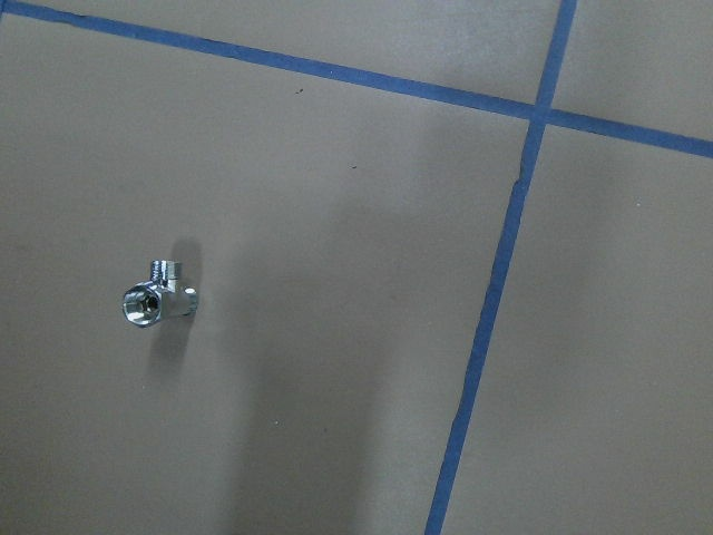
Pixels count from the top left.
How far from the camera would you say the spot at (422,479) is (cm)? 33.5 centimeters
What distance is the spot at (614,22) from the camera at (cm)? 32.7 centimeters
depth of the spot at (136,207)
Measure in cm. 36.2 centimeters
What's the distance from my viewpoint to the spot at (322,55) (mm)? 350 millimeters
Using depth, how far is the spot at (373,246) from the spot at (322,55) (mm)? 135 millimeters
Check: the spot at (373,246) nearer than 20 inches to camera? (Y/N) Y
